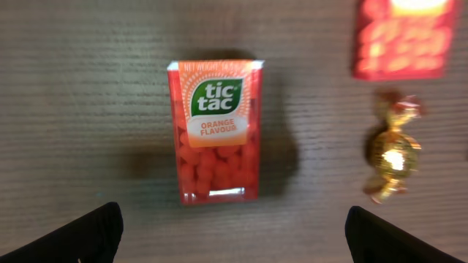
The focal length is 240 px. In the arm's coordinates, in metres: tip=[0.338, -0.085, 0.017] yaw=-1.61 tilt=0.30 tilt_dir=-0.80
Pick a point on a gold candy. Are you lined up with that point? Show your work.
Gold candy: pixel (393, 158)
Spot straight below the gripper: (225, 202)
Offset right in the picture ≈ 0.083 m
Offset up in the picture ≈ 0.017 m
Picture right, in the arm's axes = (cos(yaw), sin(yaw)) = (cos(-1.61), sin(-1.61)) = (-0.039, -0.999)
Picture up, in the arm's axes = (-sin(yaw), cos(yaw)) = (0.999, -0.039)
Move = offset right × picture right + offset up × picture up = 0.083 × (-0.039, -0.999) + 0.017 × (0.999, -0.039) = (0.014, -0.084) m
Goal = tip + move = (0.338, -0.085) + (0.014, -0.084) = (0.352, -0.169) m
Distance to move = √(0.014² + (-0.084)²) = 0.085 m
Lined up (within 0.02 m)? 0.085 ≥ 0.02, so no
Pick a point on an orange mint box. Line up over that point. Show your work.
Orange mint box: pixel (216, 142)
Spot straight below the gripper: (225, 202)
Offset right in the picture ≈ -0.003 m
Offset up in the picture ≈ 0.029 m
Picture right, in the arm's axes = (cos(yaw), sin(yaw)) = (cos(-1.61), sin(-1.61)) = (-0.039, -0.999)
Picture up, in the arm's axes = (-sin(yaw), cos(yaw)) = (0.999, -0.039)
Move = offset right × picture right + offset up × picture up = -0.003 × (-0.039, -0.999) + 0.029 × (0.999, -0.039) = (0.029, 0.002) m
Goal = tip + move = (0.338, -0.085) + (0.029, 0.002) = (0.367, -0.083) m
Distance to move = √(0.029² + 0.002²) = 0.029 m
Lined up before moving (within 0.02 m)? 0.029 ≥ 0.02, so no
